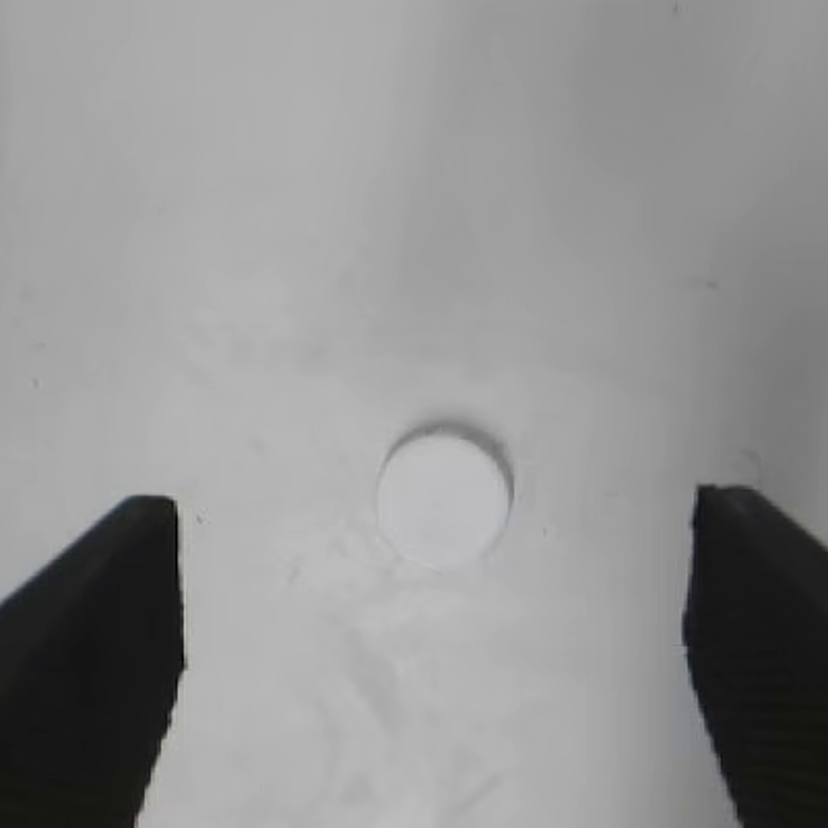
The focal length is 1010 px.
Question: How far must the end effector move forward until its tips are level with the cap? [m]
Answer: Ignoring sideways offset, the cap is ahead of the fingertips along the approach axis by 0.15 metres.

